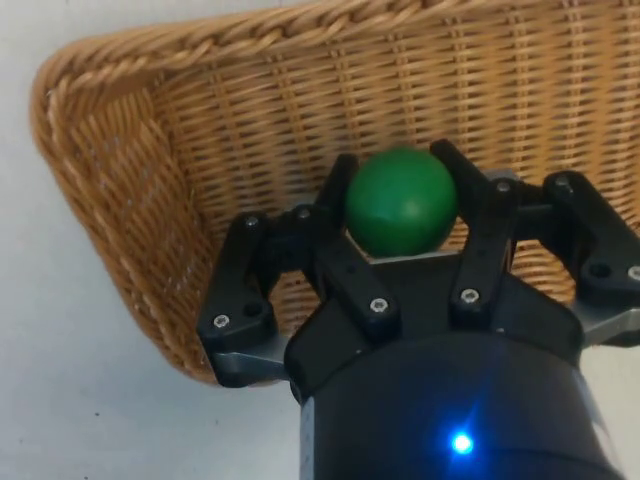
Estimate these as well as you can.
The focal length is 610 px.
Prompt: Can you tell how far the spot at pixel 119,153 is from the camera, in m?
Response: 0.258 meters.

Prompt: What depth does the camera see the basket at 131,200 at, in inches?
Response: 10.5 inches.

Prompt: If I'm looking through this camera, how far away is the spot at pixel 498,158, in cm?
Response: 29.5 centimeters.

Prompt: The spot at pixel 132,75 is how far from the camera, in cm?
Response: 21.7 centimeters.

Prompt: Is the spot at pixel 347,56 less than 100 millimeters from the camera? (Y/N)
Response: N.

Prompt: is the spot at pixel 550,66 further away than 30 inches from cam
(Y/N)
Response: N.

